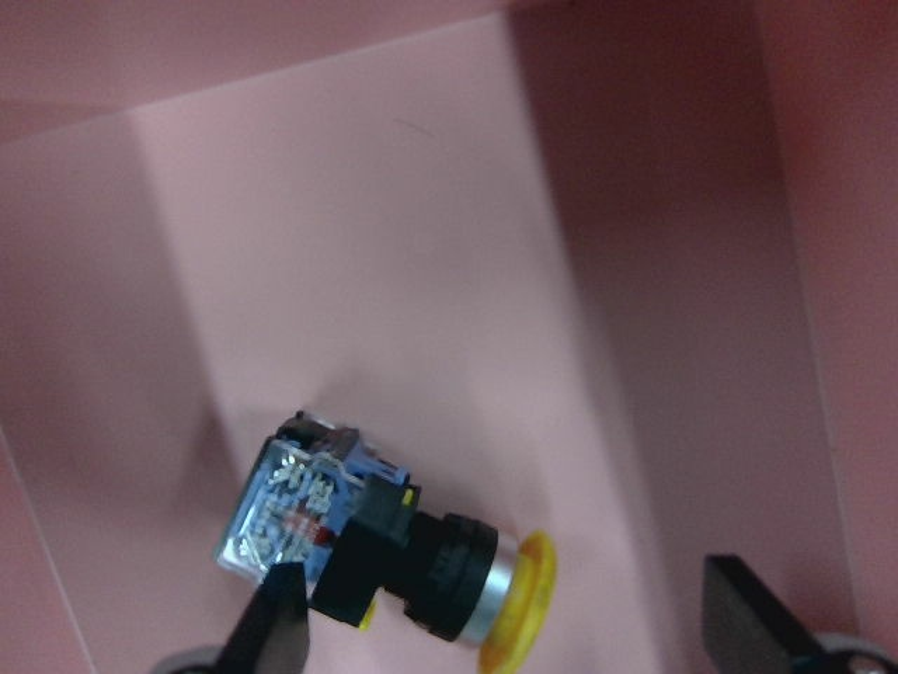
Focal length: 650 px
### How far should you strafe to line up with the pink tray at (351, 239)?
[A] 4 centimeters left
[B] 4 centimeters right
[A]

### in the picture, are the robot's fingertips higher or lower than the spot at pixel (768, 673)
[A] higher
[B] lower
[A]

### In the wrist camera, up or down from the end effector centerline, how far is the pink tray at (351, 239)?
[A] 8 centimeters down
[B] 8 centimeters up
[B]

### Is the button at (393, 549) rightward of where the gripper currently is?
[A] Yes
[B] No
[B]

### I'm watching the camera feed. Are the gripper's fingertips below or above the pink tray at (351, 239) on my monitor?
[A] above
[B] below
[B]

